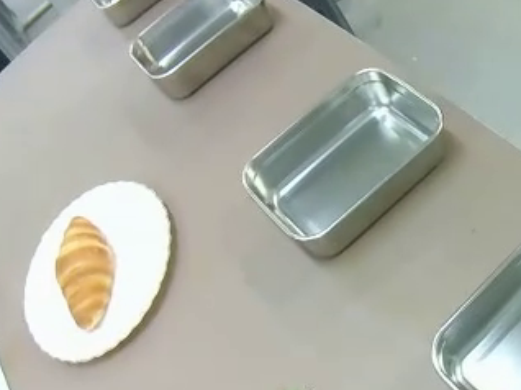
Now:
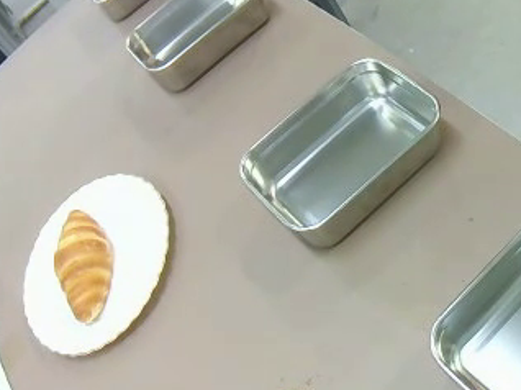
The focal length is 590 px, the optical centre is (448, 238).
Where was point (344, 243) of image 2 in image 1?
[347, 252]
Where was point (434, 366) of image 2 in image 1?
[435, 376]
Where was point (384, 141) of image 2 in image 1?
[386, 151]
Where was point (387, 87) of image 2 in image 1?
[390, 97]
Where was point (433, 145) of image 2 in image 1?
[436, 154]
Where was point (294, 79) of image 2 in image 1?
[297, 87]
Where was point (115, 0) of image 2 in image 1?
[119, 6]
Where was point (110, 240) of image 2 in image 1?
[112, 246]
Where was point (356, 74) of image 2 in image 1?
[359, 83]
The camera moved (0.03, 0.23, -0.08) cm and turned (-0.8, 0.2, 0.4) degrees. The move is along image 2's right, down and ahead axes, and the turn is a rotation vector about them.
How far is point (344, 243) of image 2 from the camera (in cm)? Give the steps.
Match in image 1: (347, 252)
Lens distortion: small
Without the rotation = (347, 252) rotated by (0.8, -0.2, -0.4) degrees = (345, 244)
Disparity in x = 345 − 344 = 1 px, too small to triangulate
Depth ≈ 55.8 cm
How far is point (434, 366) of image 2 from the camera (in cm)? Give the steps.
Match in image 1: (435, 376)
Lens distortion: small
Without the rotation = (435, 376) rotated by (0.8, -0.2, -0.4) degrees = (434, 367)
Disparity in y = 367 − 366 = 1 px, too small to triangulate
Depth ≈ 49.3 cm
